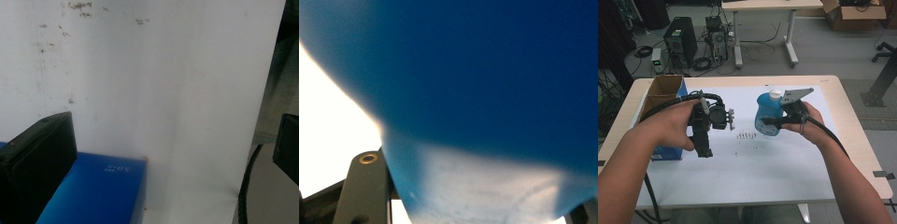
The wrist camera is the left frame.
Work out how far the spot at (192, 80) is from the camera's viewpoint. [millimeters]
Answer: About 259 mm from the camera.
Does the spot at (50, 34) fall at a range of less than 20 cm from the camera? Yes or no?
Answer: No.
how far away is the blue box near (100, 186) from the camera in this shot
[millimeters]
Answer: The depth is 244 mm.
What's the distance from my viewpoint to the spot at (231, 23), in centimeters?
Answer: It's 23.3 cm away.
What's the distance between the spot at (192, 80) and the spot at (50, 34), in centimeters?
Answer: Roughly 19.5 cm in a straight line.
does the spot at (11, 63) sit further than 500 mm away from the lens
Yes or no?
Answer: No.
